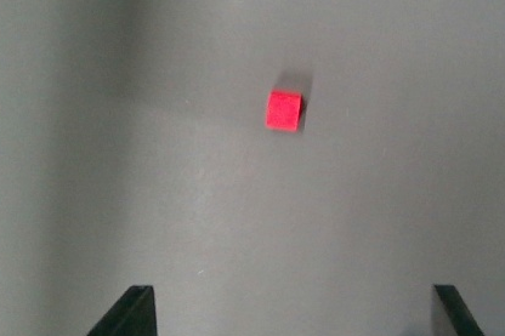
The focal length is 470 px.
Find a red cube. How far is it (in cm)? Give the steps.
Pixel: (283, 110)
Edges: (281, 130), (286, 93)
Size in pixels = √((286 - 281)² + (130 - 93)²) = 37 px
Actual size ≈ 4.3 cm
Distance from the camera = focal length × actual size / size in pixels = 470 × 4.3 / 37 = 54.6 cm
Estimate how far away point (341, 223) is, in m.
0.61
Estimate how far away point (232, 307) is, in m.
0.65
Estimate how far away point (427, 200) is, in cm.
59.7
